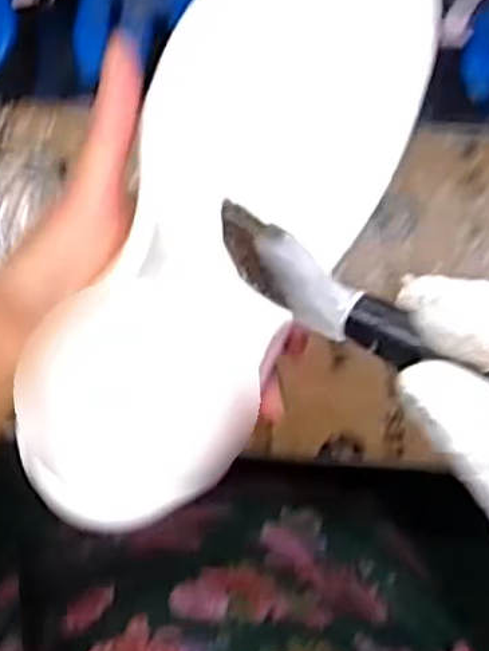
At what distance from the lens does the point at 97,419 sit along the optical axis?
0.33 metres

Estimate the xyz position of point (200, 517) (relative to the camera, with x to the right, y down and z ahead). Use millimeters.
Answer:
(-30, 127, 574)

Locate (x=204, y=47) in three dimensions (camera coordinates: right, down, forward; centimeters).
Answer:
(-1.4, -9.1, 30.5)

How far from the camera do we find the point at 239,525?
587mm

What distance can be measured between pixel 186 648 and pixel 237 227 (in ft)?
0.78

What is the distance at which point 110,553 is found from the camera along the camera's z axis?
559 millimetres

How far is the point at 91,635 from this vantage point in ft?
1.52

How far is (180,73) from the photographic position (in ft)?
1.01

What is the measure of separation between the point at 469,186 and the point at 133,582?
352 millimetres

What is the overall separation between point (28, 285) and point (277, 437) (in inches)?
13.17

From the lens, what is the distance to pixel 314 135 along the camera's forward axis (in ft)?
1.03

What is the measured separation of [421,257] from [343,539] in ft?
0.68

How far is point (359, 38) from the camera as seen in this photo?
302mm

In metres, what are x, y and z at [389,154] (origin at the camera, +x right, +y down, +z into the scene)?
(0.049, -0.058, 0.322)

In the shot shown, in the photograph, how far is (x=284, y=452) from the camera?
632mm

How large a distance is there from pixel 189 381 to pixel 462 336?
11.4 cm

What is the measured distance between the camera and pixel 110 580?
517mm

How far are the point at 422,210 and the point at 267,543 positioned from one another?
0.822 feet
